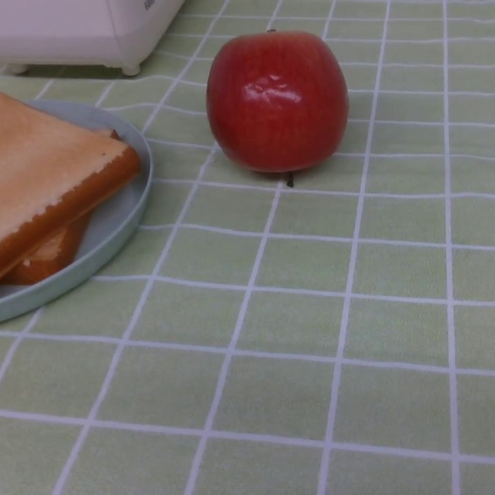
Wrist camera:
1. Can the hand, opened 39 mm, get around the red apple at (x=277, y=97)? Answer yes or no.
no
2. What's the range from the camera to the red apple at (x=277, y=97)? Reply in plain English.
Looking through the camera, the red apple at (x=277, y=97) is about 316 mm away.
